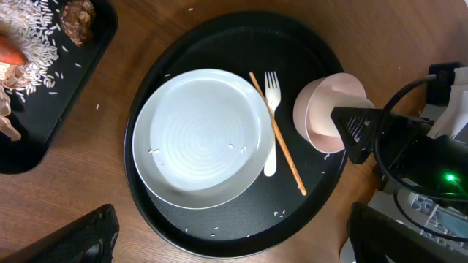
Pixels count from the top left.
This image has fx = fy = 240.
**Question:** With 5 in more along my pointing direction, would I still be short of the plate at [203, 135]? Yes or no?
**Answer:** Yes.

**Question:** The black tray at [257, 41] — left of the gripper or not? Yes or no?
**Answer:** No.

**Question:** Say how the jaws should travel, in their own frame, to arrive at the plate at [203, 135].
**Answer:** The fingertips will meet the plate at [203, 135] after a gripper-frame move of 43 mm to the left, 75 mm down and 218 mm forward.

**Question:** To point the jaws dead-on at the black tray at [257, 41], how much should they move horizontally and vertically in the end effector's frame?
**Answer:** You'd move 30 mm to the right and 41 mm up.

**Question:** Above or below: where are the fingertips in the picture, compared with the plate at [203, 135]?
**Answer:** In the picture, the fingertips are below the plate at [203, 135].

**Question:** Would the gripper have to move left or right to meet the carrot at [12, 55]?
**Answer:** Should be left.

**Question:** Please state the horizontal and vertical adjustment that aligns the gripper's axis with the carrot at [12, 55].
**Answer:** The sideways and vertical offset from the gripper's axis to the carrot at [12, 55] is 207 mm to the left and 40 mm up.

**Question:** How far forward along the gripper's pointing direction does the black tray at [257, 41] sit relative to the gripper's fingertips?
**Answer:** 275 mm along the approach axis.

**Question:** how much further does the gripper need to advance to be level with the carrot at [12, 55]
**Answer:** Estimated 156 mm.

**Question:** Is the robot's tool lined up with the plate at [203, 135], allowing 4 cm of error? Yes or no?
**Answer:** No.

